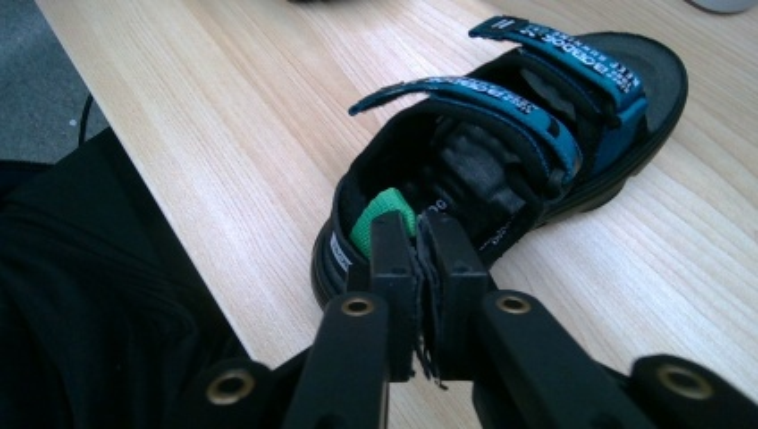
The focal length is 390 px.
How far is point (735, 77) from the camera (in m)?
0.21
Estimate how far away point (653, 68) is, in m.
0.17
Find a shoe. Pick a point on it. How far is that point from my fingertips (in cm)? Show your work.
Where the fingertips would meet: pixel (409, 237), depth ≈ 11.2 cm
Shoe: pixel (512, 152), depth ≈ 13.4 cm
Ahead = object depth - fingertip depth = 13.4 - 11.2 = 2.2 cm
Right of the fingertips ≈ 3.7 cm
Down from the fingertips ≈ -2.8 cm
Distance = sqrt(ahead^2 + right^2 + down^2) = sqrt(2.2^2 + 3.7^2 + (-2.8)^2) = 5.1 cm
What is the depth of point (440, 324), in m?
0.08
